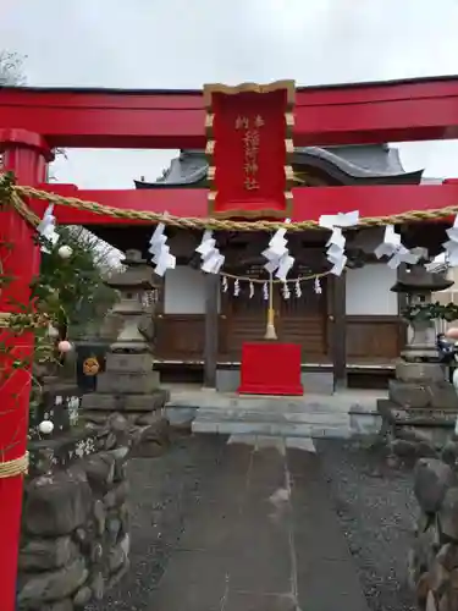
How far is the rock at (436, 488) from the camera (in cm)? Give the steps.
Opposite edges: (431, 458), (431, 513)
Actual span ≈ 34.9 cm
Apparent span = 513 − 458 = 55 px
Focal length ≈ 450 px
Distance = focal length × actual span ÷ apparent span = 450 × 34.9 ÷ 55 = 285.5 cm
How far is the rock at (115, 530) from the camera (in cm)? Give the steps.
Opposite edges: (112, 517), (115, 543)
Actual span ≈ 19.1 cm
Apparent span = √((115 − 112)² + (543 − 517)²) = 26 px
Distance = focal length × actual span ÷ apparent span = 450 × 19.1 ÷ 26 = 330.6 cm
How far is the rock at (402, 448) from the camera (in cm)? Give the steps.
Opposite edges: (390, 448), (415, 448)
Actual span ≈ 35.6 cm
Apparent span = 415 − 390 = 25 px
Distance = focal length × actual span ÷ apparent span = 450 × 35.6 ÷ 25 = 640.8 cm
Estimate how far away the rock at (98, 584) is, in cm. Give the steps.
Opposite edges: (96, 572), (99, 599)
Actual span ≈ 17.7 cm
Apparent span = √((99 − 96)² + (599 − 572)²) = 27 px
Distance = focal length × actual span ÷ apparent span = 450 × 17.7 ÷ 27 = 295.0 cm
